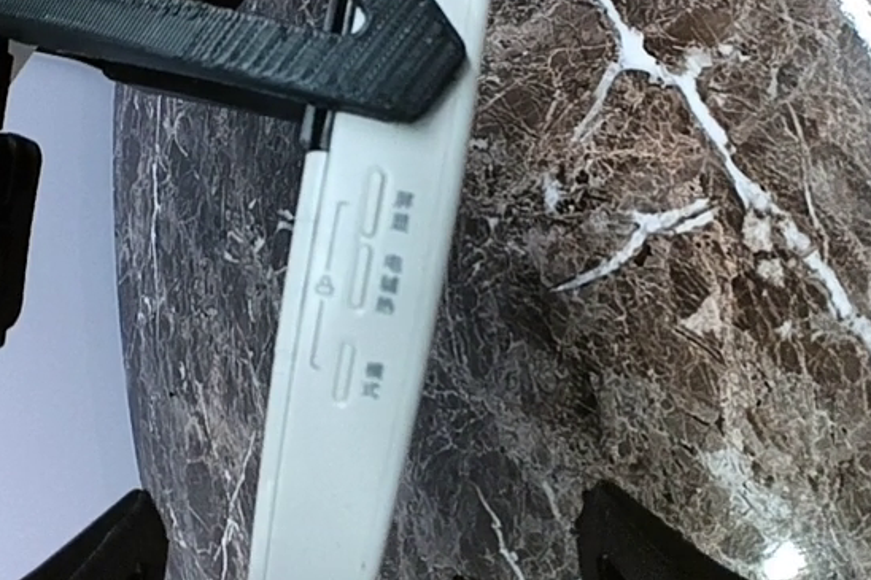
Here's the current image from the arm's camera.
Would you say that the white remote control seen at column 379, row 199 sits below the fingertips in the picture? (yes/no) No.
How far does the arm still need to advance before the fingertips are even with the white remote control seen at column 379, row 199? 14 mm.
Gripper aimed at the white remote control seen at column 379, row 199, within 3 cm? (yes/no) No.
